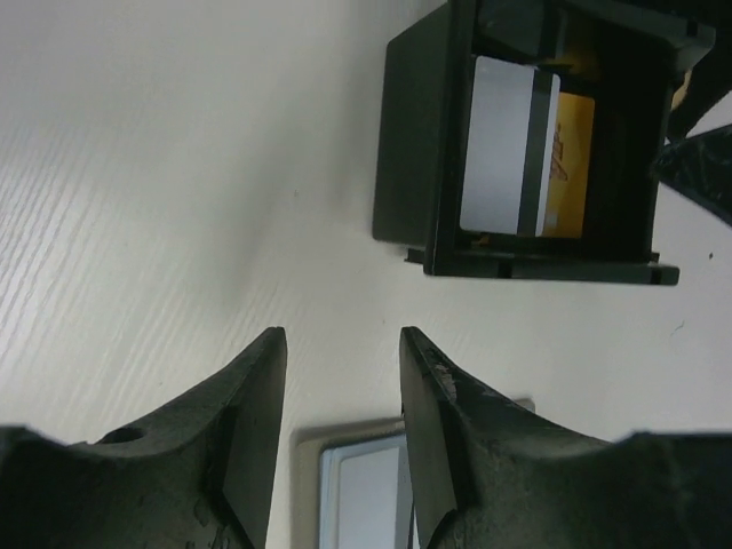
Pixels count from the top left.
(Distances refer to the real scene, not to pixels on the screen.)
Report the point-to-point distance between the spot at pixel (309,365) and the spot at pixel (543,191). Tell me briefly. Roughly 157 millimetres.
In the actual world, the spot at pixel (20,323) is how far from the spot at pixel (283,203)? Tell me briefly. I'd say 126 millimetres.
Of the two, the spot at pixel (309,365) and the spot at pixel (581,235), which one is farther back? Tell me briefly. My answer is the spot at pixel (581,235).
